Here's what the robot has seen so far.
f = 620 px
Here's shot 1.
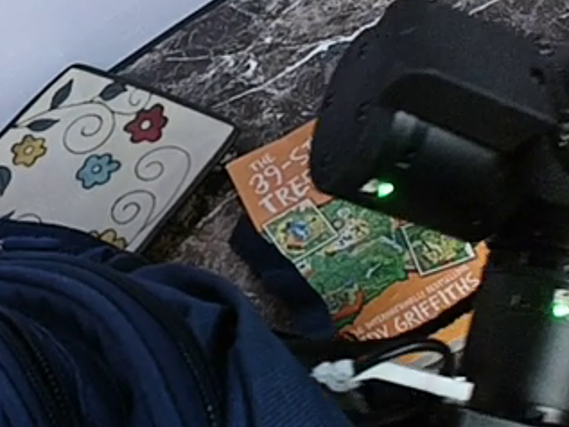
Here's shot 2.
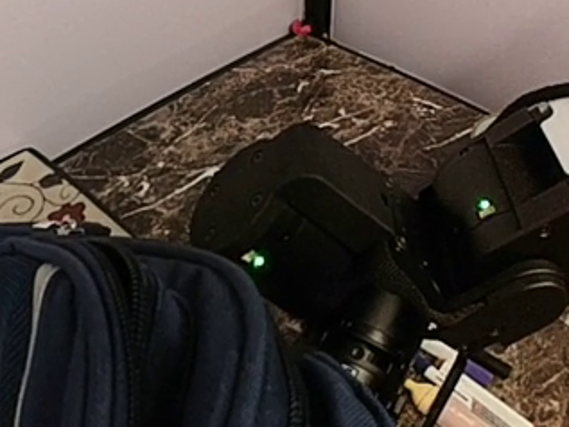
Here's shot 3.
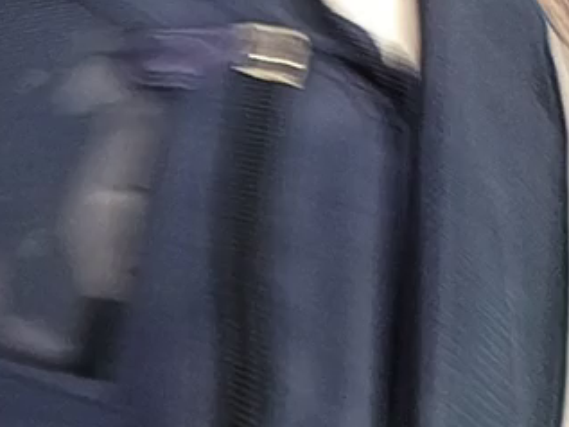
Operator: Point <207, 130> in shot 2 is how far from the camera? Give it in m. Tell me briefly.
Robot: Its depth is about 0.685 m.
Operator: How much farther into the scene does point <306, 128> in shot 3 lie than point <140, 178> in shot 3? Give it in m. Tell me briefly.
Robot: Around 0.021 m, I think.
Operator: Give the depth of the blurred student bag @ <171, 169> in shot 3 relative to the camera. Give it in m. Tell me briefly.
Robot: Estimated at 0.132 m.
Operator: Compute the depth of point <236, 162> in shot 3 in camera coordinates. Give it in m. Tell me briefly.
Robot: That's 0.139 m.
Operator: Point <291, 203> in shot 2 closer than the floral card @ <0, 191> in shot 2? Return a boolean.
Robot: true
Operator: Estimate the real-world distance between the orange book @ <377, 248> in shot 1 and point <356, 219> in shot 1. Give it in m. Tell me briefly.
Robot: Close to 0.027 m.
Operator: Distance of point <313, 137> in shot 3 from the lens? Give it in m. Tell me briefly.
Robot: I'd estimate 0.150 m.
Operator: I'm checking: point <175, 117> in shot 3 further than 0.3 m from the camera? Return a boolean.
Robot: false
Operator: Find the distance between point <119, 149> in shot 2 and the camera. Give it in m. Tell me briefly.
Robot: The depth is 0.657 m.
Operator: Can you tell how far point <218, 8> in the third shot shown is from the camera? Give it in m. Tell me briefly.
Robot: Somewhere near 0.148 m.
